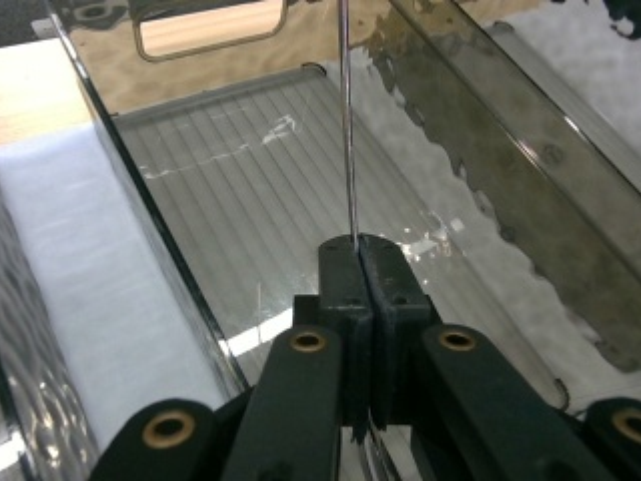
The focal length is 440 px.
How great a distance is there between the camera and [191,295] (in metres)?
0.128

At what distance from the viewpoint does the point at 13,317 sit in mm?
137

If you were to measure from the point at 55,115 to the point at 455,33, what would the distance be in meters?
0.223

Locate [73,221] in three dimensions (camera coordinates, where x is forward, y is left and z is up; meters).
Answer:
(0.212, 0.121, 0.009)

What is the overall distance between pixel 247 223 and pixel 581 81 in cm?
28.7

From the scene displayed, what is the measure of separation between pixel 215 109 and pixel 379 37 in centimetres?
10.4

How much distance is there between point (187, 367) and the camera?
19.1 centimetres

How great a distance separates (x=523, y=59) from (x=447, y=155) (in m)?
0.188

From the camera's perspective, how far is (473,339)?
0.072 m

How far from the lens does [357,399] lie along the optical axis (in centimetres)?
8.2

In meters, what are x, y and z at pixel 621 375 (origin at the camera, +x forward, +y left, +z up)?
(0.188, -0.131, -0.059)

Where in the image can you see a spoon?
(347, 121)

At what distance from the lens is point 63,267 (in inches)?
7.91

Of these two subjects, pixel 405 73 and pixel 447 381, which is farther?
pixel 405 73

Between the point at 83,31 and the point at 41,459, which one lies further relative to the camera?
the point at 83,31

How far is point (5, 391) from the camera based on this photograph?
10.8cm

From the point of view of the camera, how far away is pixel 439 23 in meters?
0.235

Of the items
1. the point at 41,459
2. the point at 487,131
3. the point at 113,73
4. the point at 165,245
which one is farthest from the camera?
the point at 113,73
